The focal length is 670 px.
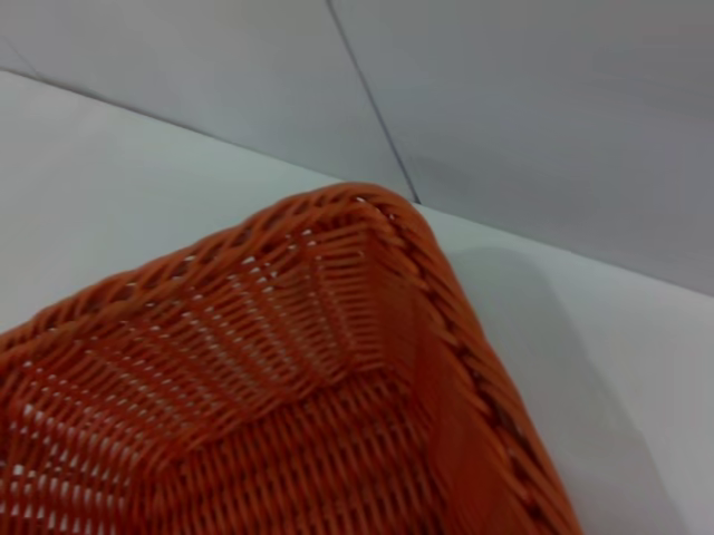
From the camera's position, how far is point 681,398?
28.3cm

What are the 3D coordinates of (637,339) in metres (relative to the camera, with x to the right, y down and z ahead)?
(0.121, 0.031, 0.302)

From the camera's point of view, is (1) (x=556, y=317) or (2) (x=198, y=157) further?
(2) (x=198, y=157)

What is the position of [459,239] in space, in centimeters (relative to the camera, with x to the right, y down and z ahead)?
(4.9, -1.6, 35.1)

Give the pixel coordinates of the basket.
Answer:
[279,334]

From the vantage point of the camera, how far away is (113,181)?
489mm

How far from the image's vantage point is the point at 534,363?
0.309 m

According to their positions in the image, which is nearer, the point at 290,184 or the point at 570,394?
the point at 570,394

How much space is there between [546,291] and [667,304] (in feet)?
0.172

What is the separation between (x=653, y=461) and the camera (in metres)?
0.276

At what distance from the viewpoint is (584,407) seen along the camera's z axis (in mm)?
294

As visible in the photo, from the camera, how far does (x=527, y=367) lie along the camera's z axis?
0.309m

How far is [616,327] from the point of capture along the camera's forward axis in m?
0.308

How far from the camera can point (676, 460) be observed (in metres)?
0.273

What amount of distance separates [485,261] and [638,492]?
124mm

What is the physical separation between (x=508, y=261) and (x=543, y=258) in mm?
17

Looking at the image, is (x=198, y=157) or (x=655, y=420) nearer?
(x=655, y=420)

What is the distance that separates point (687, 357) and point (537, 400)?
6.5cm
